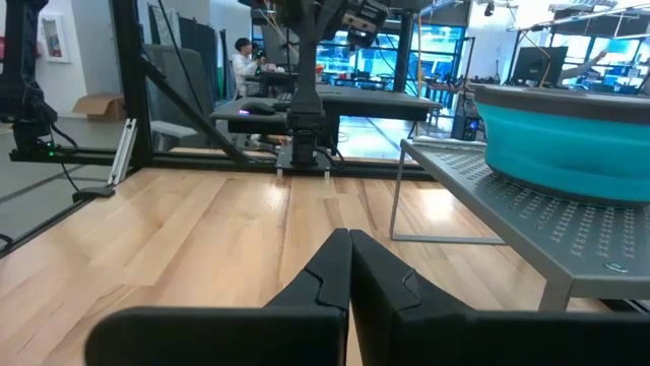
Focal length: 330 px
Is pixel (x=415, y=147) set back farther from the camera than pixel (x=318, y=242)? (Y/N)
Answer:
N
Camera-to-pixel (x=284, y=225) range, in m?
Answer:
0.527
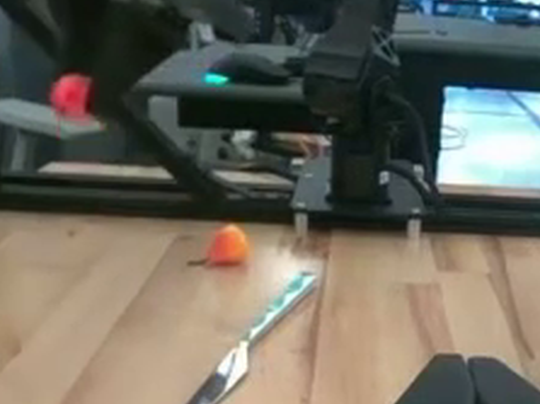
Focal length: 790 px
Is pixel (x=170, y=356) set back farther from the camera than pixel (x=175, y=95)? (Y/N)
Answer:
N
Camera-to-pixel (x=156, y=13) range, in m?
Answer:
0.532
